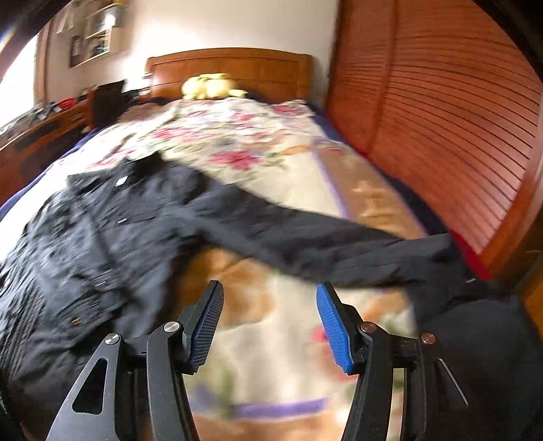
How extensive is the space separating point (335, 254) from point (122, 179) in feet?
1.81

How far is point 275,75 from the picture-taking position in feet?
4.65

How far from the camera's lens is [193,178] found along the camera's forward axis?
48.3 centimetres

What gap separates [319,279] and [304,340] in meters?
0.09

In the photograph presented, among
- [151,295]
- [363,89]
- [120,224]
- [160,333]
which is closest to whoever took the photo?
[160,333]

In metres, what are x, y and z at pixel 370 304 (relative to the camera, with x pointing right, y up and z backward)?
(0.133, -0.111, -0.248)

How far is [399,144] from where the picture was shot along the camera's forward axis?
518mm

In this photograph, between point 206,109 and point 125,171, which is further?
point 206,109

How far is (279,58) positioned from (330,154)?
134.6 centimetres

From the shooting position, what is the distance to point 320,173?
0.50 metres

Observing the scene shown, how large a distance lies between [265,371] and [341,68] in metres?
1.33

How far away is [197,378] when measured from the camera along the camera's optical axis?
0.602 ft

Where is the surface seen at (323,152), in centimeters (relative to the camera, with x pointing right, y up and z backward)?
(15.1, 19.8, -59.2)

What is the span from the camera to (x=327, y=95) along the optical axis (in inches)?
47.07

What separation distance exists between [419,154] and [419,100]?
0.510ft

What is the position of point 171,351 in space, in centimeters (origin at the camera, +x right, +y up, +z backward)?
(-3.5, -4.5, -5.8)

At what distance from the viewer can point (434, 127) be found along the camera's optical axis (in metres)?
0.37

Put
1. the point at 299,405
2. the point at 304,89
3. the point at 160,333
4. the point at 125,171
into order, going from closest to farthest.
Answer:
the point at 160,333, the point at 299,405, the point at 125,171, the point at 304,89

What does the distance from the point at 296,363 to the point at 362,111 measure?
884 millimetres

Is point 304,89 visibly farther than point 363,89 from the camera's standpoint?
Yes

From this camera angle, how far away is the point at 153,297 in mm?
239

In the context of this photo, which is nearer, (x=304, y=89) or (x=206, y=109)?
(x=206, y=109)

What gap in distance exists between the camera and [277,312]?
0.864 ft
